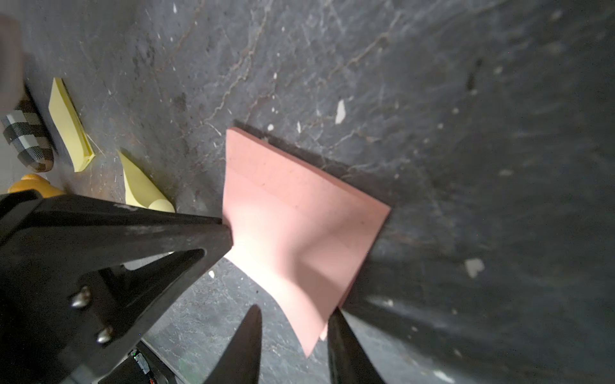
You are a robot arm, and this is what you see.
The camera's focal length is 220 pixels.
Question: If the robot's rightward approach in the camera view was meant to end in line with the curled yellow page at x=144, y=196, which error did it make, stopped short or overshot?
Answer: overshot

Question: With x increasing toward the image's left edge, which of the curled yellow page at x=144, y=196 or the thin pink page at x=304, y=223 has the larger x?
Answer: the curled yellow page

